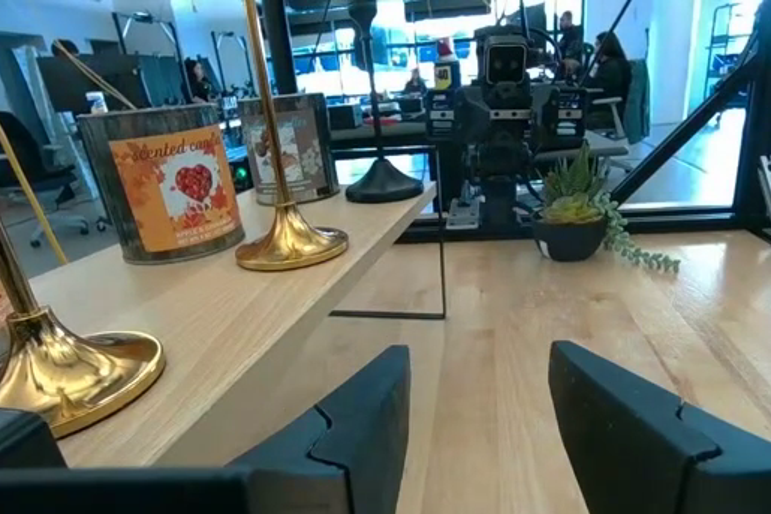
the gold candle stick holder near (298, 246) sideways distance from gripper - left 8.5cm
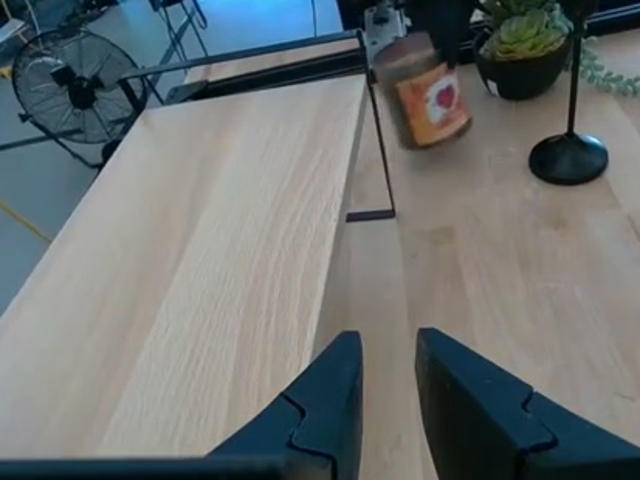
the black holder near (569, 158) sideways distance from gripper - right 20.2cm
